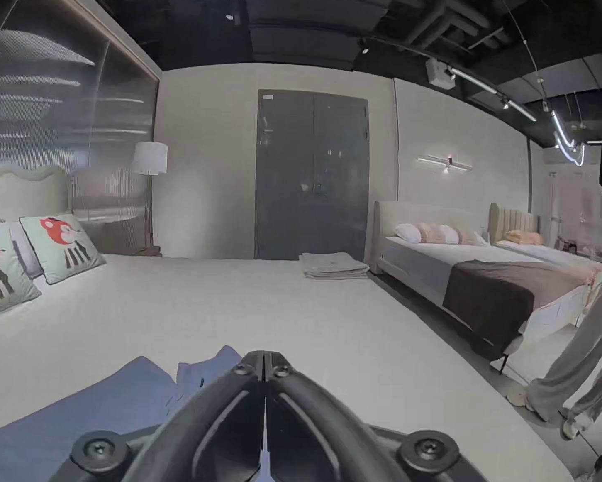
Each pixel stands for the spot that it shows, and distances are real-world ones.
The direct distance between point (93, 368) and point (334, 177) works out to 2.93 meters.
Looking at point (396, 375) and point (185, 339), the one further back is point (185, 339).
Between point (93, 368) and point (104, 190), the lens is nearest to point (93, 368).
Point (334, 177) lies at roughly 2.90 meters from the camera.
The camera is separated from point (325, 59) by 2.49 meters.
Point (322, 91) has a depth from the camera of 2.71 meters.
